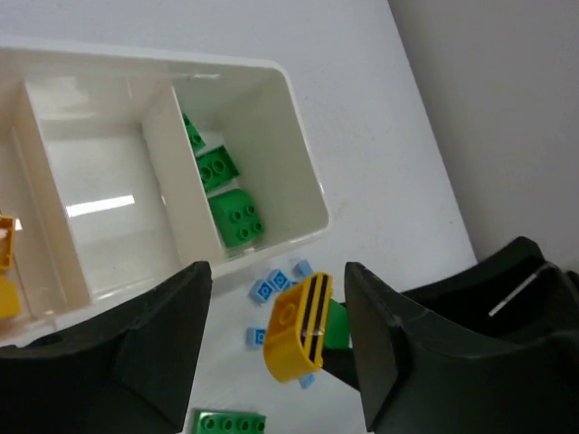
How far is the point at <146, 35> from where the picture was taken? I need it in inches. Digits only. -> 13.5
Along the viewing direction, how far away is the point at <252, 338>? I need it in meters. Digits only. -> 0.333
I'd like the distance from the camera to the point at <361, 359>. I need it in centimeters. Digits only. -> 11.9
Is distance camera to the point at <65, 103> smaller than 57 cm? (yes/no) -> yes
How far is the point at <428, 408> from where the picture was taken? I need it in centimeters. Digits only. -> 6.1
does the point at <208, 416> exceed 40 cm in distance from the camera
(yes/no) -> no
